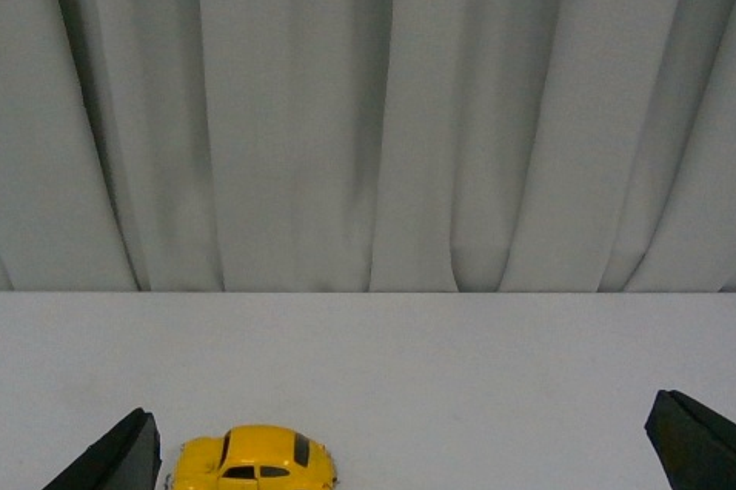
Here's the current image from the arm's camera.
In the wrist camera, up or down from the end effector centerline, how far is the toy seen at (254, 467)?
1: 23.1cm down 2: 23.1cm up
1
Q: lateral offset of the toy seen at (254, 467) from the end effector's fingertips.
1: 5.6cm to the right 2: 5.6cm to the left
2
fingertips to the toy seen at (254, 467), forward component along the gripper's axis only?
1: 8.4cm 2: 20.0cm 3: 30.9cm 4: 13.0cm
2
